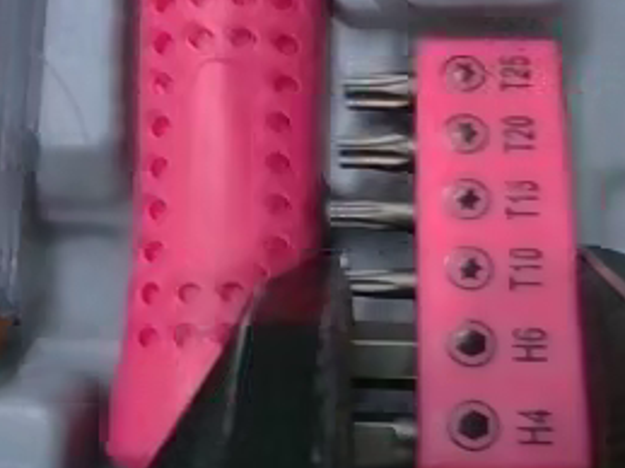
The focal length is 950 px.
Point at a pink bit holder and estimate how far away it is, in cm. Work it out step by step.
Pixel: (495, 150)
Edges: (418, 267), (577, 267)
Size in the image = 577 - 418 = 159 px
Real size ≈ 1.5 cm
Depth = focal length * real size / size in the image = 950 * 1.5 / 159 = 9.0 cm
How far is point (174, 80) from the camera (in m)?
0.10
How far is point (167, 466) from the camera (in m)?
0.07
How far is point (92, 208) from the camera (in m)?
0.11
